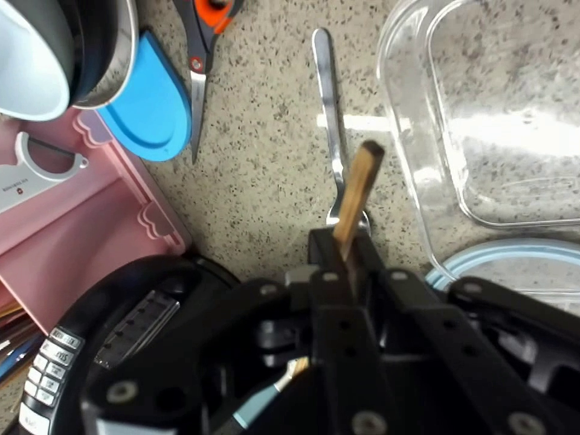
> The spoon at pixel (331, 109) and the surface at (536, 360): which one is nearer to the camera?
The surface at (536, 360).
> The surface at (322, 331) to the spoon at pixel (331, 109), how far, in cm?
Roughly 26.2 cm.
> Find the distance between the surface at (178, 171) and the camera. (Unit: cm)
Roughly 44.4 cm.
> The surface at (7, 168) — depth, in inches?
Roughly 14.3 in.
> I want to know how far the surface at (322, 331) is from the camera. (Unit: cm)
Roughly 9.7 cm.
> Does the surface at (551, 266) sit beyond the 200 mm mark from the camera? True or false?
True.
